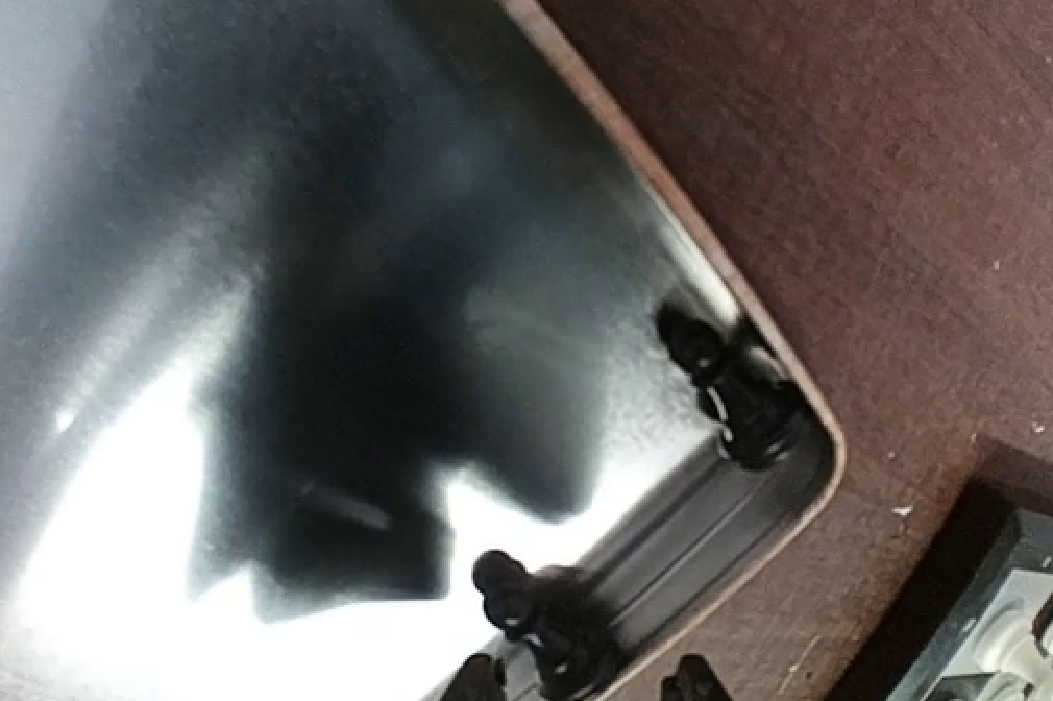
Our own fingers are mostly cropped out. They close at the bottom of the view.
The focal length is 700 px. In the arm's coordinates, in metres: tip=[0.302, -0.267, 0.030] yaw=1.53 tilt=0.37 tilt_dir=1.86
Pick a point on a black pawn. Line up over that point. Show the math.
Black pawn: at (547, 610)
Going straight down, the gripper lands at: (562, 640)
Gap right in the image ~ -0.001 m
Gap up in the image ~ 0.002 m
Image right, in the arm's axes = (cos(yaw), sin(yaw)) = (cos(1.53), sin(1.53)) = (0.041, 0.999)
Image up, in the arm's axes = (-sin(yaw), cos(yaw)) = (-0.999, 0.041)
Move = gap right * image right + gap up * image up = -0.001 * (0.041, 0.999) + 0.002 * (-0.999, 0.041) = (-0.002, -0.001) m
Target = tip + move = (0.302, -0.267) + (-0.002, -0.001) = (0.300, -0.268) m
Distance to move = sqrt((-0.002)**2 + (-0.001)**2) = 0.002 m
Lined up already (within 0.02 m)? 0.002 < 0.02, so yes
